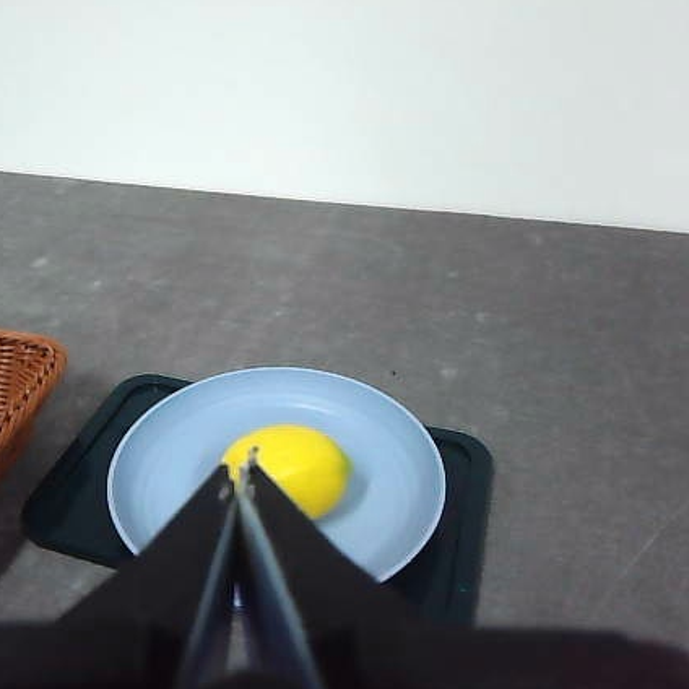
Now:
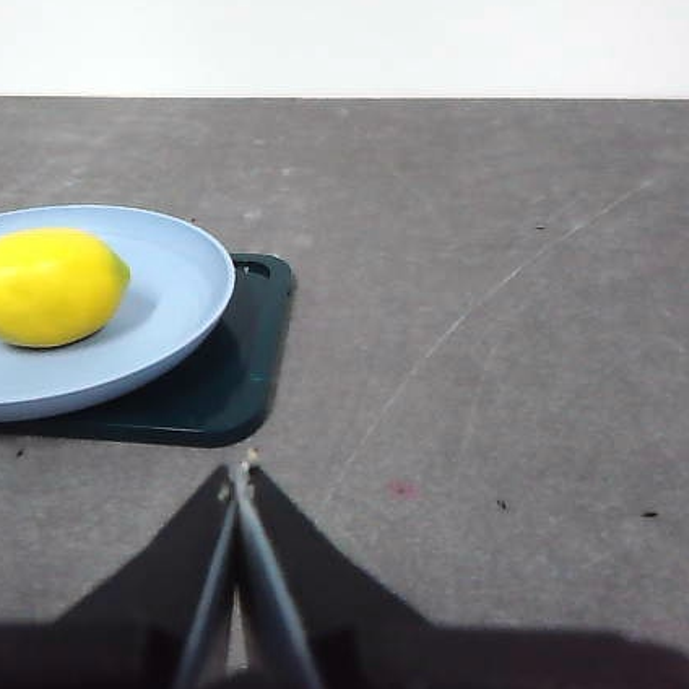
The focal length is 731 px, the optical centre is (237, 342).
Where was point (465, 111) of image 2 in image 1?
[665, 250]
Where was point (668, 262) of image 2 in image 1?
out of view
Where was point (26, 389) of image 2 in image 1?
hidden
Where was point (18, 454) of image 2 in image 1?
hidden
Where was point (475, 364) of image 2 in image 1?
[666, 595]
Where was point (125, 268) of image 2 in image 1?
[350, 465]
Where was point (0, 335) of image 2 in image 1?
hidden
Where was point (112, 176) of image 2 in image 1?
[317, 307]
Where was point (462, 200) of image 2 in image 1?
[659, 378]
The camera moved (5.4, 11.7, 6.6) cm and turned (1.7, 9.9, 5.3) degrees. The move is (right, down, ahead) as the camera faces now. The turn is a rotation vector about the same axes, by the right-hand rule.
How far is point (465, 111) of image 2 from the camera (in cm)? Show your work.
Same point in image 1: (665, 250)
Lens distortion: small
Corrected for the turn = (665, 250) rotated by (-1.7, -9.9, -5.3) degrees = (500, 248)
Disparity in y = 248 − 111 = 137 px
Pixels from centre = 248 − 342 = -94 px
Depth = (focal length × move down − pixels from centre × move ahead) / disparity = (731 × 11.7 − (-94) × 6.6) / 137 = (8552.7 − (-620.4)) / 137 = 9173.1 / 137 = 67.0 cm
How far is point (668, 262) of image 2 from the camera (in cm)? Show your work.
Same point in image 1: out of view, so can't triangulate
Depth ≈ 42.6 cm
